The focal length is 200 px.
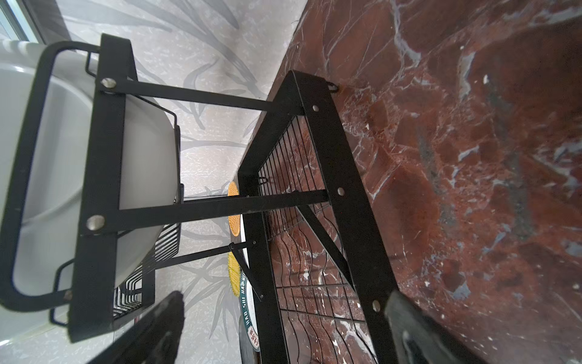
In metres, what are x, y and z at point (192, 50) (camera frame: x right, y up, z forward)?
(-0.177, 0.240, 0.396)

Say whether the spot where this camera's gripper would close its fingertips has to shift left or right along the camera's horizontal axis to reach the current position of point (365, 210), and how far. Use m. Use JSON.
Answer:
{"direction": "right", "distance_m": 0.069}

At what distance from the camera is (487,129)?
0.147m

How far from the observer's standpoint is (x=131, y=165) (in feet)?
0.413

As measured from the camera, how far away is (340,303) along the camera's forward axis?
28.7cm

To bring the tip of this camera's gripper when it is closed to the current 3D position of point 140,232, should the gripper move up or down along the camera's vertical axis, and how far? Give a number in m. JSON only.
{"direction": "up", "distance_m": 0.022}

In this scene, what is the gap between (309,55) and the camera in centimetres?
32.9

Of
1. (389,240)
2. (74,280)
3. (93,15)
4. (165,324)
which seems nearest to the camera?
(165,324)

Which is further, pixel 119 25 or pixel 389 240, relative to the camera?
pixel 119 25

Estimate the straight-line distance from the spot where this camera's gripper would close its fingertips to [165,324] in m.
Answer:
0.049

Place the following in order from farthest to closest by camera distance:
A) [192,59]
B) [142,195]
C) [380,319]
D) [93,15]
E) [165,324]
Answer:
[192,59]
[93,15]
[380,319]
[142,195]
[165,324]

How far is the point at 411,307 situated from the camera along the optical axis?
80 millimetres

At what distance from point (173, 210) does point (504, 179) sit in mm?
221

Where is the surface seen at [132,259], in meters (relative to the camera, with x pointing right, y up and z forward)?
(-0.091, -0.043, 0.123)

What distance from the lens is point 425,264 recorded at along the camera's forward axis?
0.187m

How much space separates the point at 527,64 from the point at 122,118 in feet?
0.846

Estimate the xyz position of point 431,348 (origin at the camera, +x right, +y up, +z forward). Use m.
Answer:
(0.049, -0.051, 0.067)

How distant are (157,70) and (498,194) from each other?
1.761 ft

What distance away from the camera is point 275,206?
16.3cm

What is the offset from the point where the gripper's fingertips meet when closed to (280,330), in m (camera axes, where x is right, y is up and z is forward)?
(-0.008, -0.207, 0.290)

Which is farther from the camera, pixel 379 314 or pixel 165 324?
pixel 379 314

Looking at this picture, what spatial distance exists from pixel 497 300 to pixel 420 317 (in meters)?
0.127

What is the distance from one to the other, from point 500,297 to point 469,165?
8.9 centimetres

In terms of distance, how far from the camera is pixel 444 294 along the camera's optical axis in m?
0.175

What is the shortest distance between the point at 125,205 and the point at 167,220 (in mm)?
24

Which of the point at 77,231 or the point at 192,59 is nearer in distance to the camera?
the point at 77,231

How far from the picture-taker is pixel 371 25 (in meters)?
0.228
